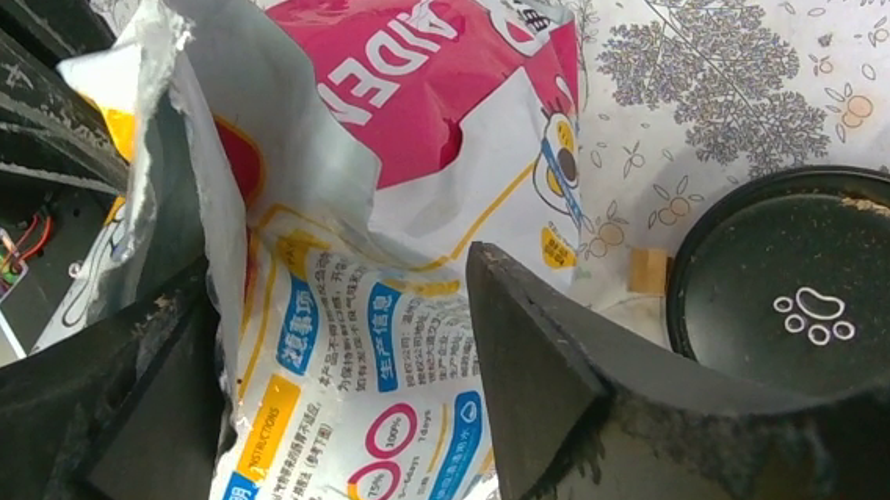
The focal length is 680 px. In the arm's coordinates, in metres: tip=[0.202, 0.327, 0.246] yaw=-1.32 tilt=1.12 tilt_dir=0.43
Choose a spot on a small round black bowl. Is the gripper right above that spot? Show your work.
Small round black bowl: at (842, 279)
Spot straight below the gripper: (375, 262)
Offset right in the image ≈ 0.149 m
Offset up in the image ≈ 0.002 m
Image right, in the arm's axes = (cos(yaw), sin(yaw)) = (cos(-1.32), sin(-1.32)) = (0.248, -0.969)
Image up, in the arm's axes = (-sin(yaw), cos(yaw)) = (0.969, 0.248)
Move = offset right × image right + offset up × image up = 0.149 × (0.248, -0.969) + 0.002 × (0.969, 0.248) = (0.039, -0.144) m
Target = tip + move = (0.202, 0.327) + (0.039, -0.144) = (0.241, 0.183) m
Length of the move = √(0.039² + (-0.144)²) = 0.149 m
Lined up (within 0.02 m)? 0.149 ≥ 0.02, so no
